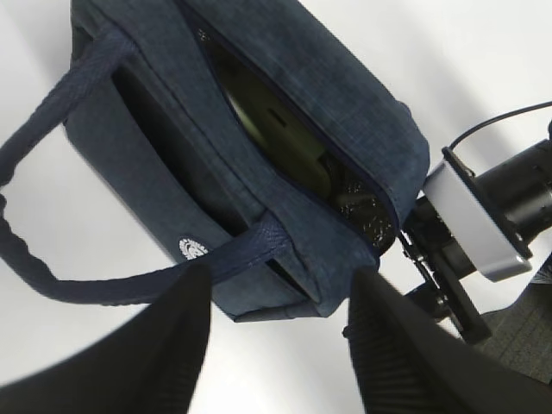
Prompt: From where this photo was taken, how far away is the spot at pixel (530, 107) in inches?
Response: approx. 20.1 inches

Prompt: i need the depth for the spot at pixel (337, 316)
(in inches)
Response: approx. 17.2 inches

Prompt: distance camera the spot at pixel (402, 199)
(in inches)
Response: approx. 8.4 inches

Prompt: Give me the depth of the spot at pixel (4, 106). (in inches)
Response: approx. 15.3 inches

